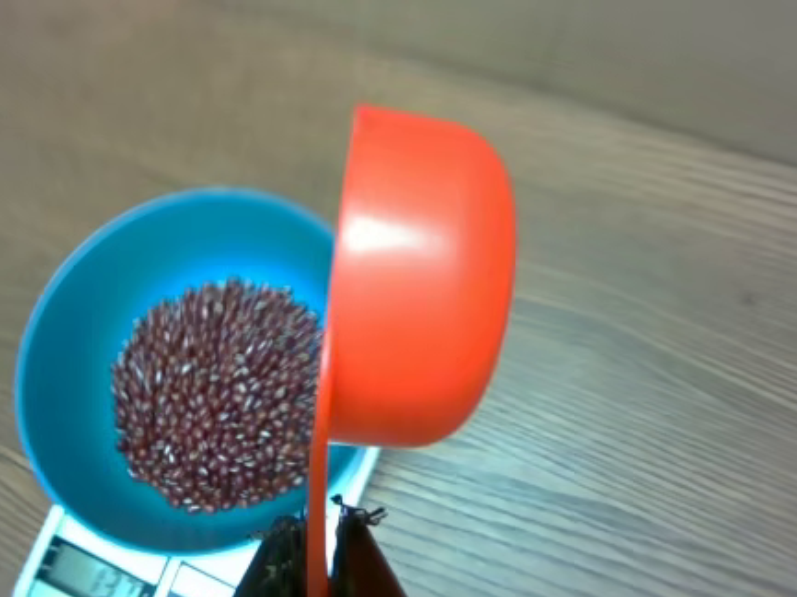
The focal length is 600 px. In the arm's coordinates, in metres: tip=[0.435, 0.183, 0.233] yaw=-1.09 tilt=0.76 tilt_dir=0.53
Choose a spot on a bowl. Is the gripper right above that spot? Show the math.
Bowl: pixel (201, 236)
Going straight down, the gripper lands at: (353, 540)
Error right in the image ≈ -0.078 m
Error up in the image ≈ 0.148 m
Image right, in the arm's axes = (cos(yaw), sin(yaw)) = (cos(-1.09), sin(-1.09)) = (0.462, -0.887)
Image up, in the arm's axes = (-sin(yaw), cos(yaw)) = (0.887, 0.462)
Move = error right · image right + error up · image up = -0.078 · (0.462, -0.887) + 0.148 · (0.887, 0.462) = (0.095, 0.138) m
New position = tip + move = (0.435, 0.183) + (0.095, 0.138) = (0.530, 0.321) m
Length of the move = √(0.095² + 0.138²) = 0.168 m
Lined up (within 0.02 m)? 0.168 ≥ 0.02, so no
